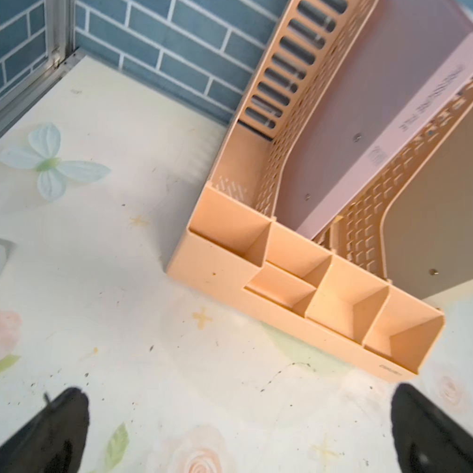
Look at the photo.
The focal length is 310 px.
The gripper's vertical error to the pale lilac folder, expressed in its own frame, is 83 mm up.
The lateral move that lines the hand up with the pale lilac folder is 147 mm to the right.
Ignoring sideways offset, the pale lilac folder is ahead of the fingertips along the approach axis by 219 mm.
